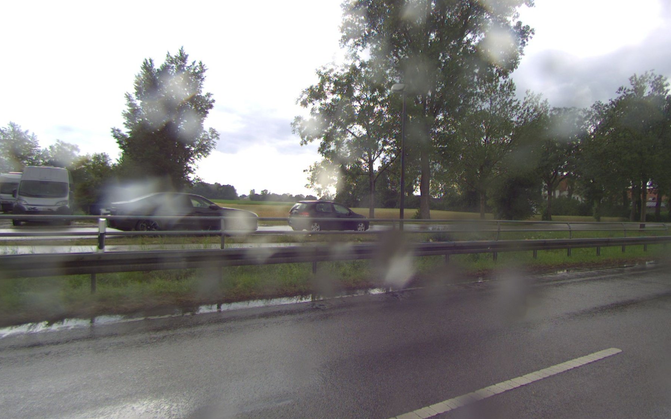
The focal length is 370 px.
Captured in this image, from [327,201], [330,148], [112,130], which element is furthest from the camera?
[112,130]

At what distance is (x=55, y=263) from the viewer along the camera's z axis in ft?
18.0

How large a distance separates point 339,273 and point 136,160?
26.6 meters

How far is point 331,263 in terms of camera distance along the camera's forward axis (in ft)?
29.6

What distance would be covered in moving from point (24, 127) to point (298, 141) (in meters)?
46.2

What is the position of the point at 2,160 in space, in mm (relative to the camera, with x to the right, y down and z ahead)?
(-42453, -5948, 47488)

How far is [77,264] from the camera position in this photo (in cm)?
555

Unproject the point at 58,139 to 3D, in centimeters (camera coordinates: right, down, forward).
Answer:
(-2139, -523, 2877)

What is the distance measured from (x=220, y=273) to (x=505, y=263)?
24.7 feet

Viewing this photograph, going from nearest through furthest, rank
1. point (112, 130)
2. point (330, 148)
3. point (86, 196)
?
point (330, 148) < point (112, 130) < point (86, 196)

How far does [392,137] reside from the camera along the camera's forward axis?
28336 millimetres

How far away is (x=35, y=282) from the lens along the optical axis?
644 cm

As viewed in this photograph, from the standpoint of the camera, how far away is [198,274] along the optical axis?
8.06 meters

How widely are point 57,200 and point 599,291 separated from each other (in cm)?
2054

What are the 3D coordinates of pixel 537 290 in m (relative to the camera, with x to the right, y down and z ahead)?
(3.93, 1.51, 7.18)

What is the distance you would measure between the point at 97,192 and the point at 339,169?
141 ft

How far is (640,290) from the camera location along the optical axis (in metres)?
7.36

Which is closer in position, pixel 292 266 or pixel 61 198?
pixel 292 266

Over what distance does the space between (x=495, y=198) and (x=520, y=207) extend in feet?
8.76

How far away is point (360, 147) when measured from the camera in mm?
27211

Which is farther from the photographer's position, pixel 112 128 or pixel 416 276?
pixel 112 128

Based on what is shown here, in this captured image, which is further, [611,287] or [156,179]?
[156,179]

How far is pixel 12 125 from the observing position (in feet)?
164
